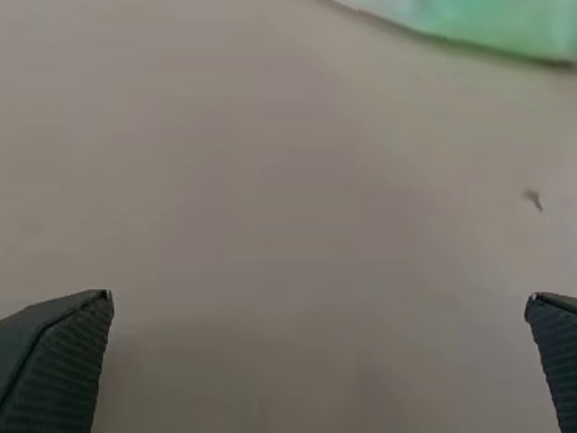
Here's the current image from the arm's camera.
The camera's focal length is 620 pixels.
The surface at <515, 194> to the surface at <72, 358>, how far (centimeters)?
roughly 14.7 cm
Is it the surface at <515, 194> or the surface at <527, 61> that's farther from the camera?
the surface at <527, 61>
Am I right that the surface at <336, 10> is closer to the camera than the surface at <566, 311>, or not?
no
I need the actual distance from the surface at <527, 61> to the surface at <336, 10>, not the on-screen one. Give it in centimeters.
roughly 9.0 cm
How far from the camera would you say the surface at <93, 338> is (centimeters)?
roughly 8.8 cm
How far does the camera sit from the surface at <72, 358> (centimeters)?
roughly 8.1 cm
